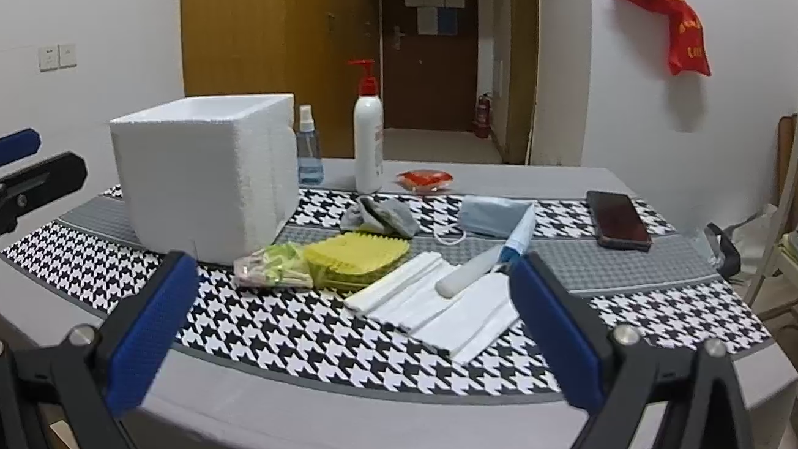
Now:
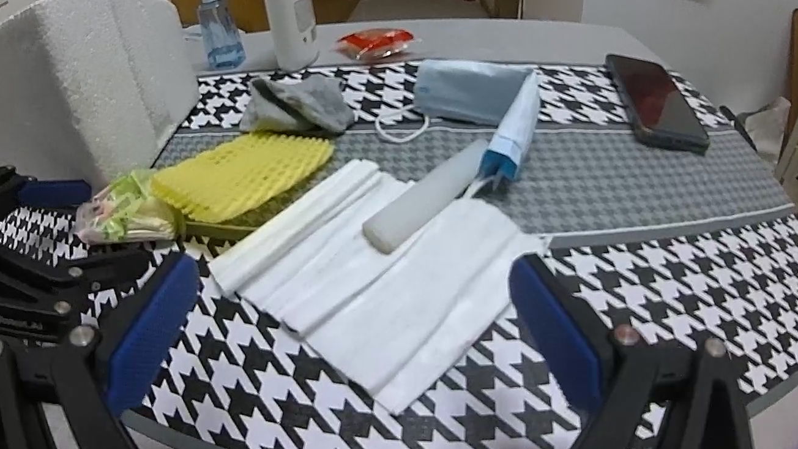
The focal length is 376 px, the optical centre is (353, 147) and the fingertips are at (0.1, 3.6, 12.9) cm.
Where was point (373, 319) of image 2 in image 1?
[446, 326]
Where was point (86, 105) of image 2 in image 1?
[249, 195]
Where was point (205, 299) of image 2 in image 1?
[343, 319]
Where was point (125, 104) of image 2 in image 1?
[266, 199]
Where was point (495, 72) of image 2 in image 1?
[509, 204]
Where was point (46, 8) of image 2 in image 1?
[239, 123]
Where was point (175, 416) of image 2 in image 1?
[334, 376]
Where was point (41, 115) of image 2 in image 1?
[208, 193]
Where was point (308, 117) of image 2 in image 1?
[393, 225]
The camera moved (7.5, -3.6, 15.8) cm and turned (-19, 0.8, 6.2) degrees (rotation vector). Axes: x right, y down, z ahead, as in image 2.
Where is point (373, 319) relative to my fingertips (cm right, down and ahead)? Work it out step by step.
In image 1: (446, 326)
Lens distortion: too large to triangulate
Estimated depth ≈ 15.4 cm
Right of the camera ≈ 0.9 cm
Down from the camera ≈ 7.6 cm
Offset = (right, down, depth) − fingertips = (0.9, 7.6, 15.4) − (0.1, 3.6, 12.9) = (0.8, 4.0, 2.5) cm
Would the fingertips close on that exact spot? no
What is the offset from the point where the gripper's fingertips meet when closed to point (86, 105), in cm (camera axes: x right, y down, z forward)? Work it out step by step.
In image 1: (249, 195)
Lens distortion: too large to triangulate
Estimated depth ≈ 20.2 cm
Right of the camera ≈ -17.7 cm
Down from the camera ≈ -2.8 cm
Offset = (right, down, depth) − fingertips = (-17.7, -2.8, 20.2) − (0.1, 3.6, 12.9) = (-17.8, -6.4, 7.3) cm
Would the fingertips close on that exact spot? no
